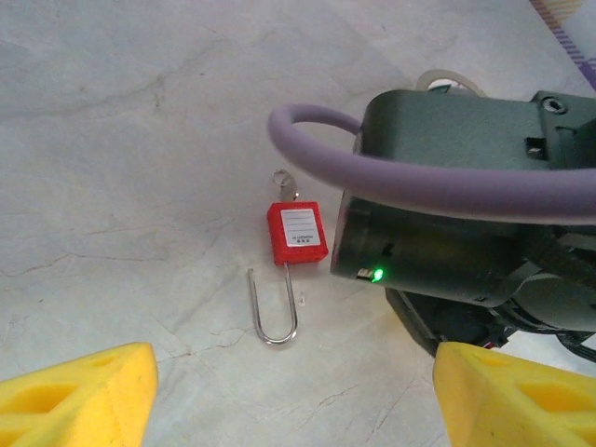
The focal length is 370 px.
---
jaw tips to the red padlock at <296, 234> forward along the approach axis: 177 mm
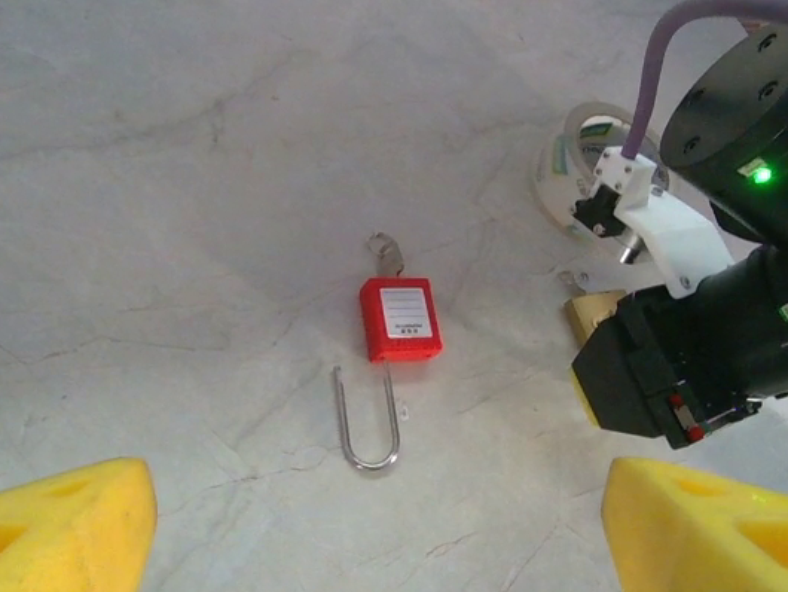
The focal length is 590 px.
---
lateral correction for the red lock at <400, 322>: Right
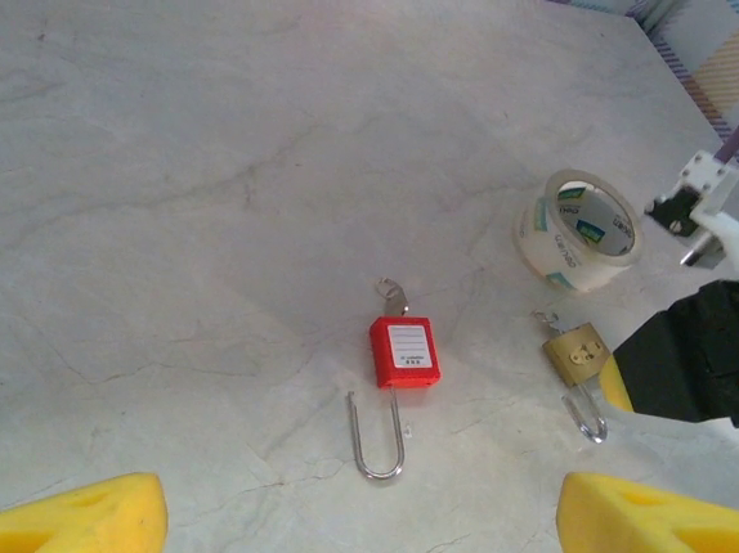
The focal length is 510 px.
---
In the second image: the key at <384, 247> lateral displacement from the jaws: 6 mm to the right
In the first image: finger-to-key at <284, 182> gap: 235 mm
